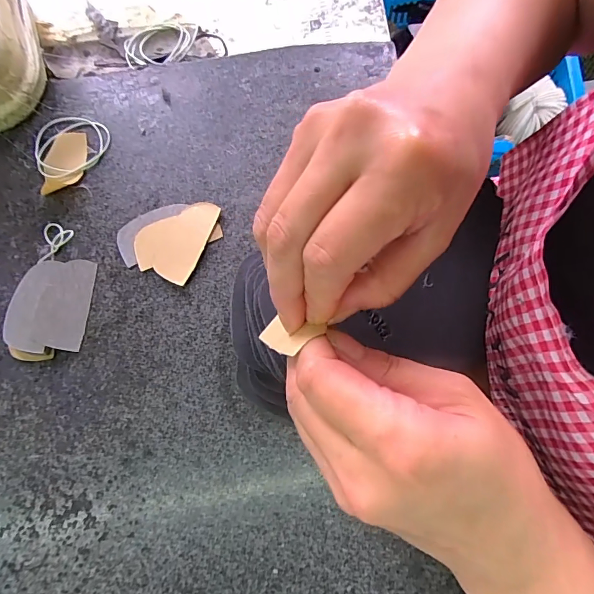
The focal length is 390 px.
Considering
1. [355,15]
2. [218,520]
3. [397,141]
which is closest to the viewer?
[397,141]

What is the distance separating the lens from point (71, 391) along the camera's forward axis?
0.292 m

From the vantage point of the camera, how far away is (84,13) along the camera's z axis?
38.8 cm

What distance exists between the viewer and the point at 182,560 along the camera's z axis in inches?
10.41

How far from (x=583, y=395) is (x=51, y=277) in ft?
1.110

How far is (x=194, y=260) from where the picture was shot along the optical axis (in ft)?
0.999

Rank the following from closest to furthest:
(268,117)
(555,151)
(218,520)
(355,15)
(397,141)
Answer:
(397,141) < (555,151) < (218,520) < (268,117) < (355,15)

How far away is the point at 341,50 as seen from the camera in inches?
13.96

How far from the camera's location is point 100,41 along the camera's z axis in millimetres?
387

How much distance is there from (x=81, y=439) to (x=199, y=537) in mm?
110

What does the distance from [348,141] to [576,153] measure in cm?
13.8

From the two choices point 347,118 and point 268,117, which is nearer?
point 347,118

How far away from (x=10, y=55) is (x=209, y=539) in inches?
15.92

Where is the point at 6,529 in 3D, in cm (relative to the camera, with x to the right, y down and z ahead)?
(-20.3, 16.2, 27.3)

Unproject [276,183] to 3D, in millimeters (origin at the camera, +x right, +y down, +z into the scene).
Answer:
(-8, -46, 160)

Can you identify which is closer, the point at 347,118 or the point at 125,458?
the point at 347,118

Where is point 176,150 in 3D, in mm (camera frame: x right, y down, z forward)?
(-104, -125, 335)

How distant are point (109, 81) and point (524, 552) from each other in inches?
17.16

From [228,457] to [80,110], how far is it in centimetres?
32.1

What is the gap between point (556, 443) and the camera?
0.188m

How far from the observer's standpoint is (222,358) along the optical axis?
0.294 m

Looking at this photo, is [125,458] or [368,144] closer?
[368,144]

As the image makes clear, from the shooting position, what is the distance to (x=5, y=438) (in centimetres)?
28.6
